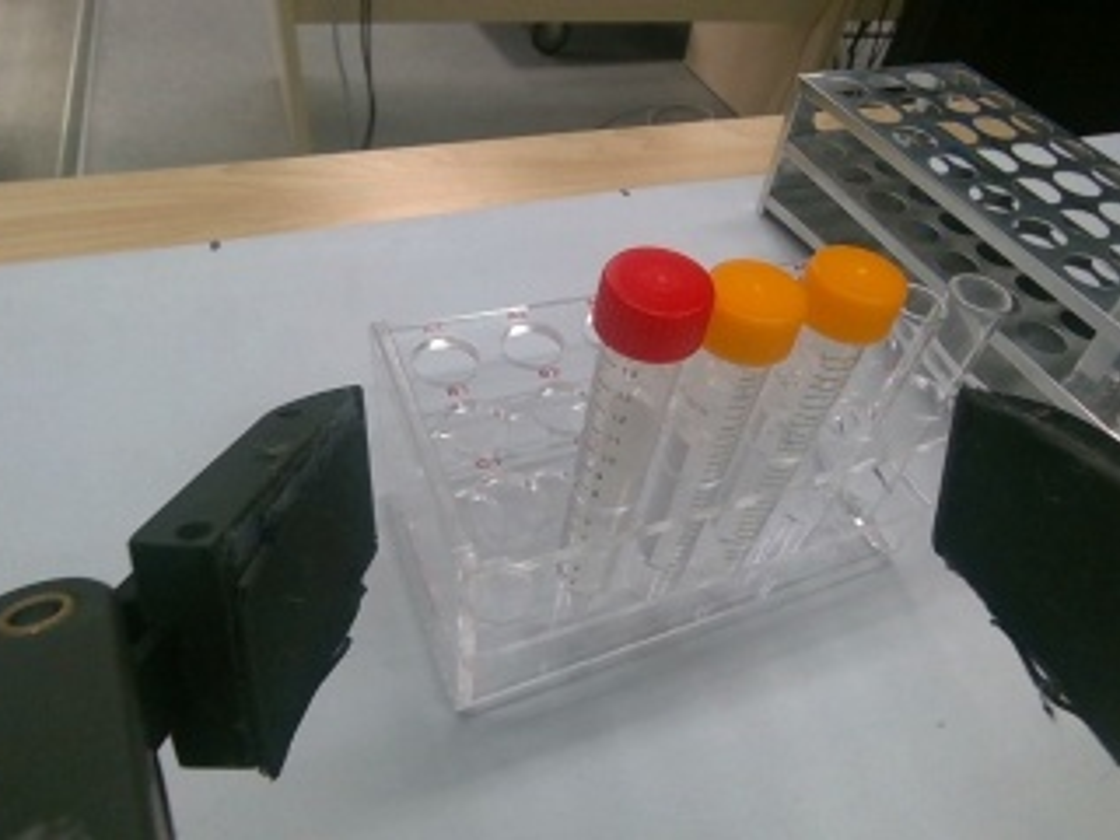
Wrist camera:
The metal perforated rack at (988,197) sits 11.3 inches from the camera.
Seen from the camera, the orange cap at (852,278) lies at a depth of 6.0 inches.
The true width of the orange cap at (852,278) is 0.7 inches.
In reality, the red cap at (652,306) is 0.8 inches wide.
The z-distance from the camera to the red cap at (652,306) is 5.1 inches.
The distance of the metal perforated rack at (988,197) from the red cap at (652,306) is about 8.9 inches.
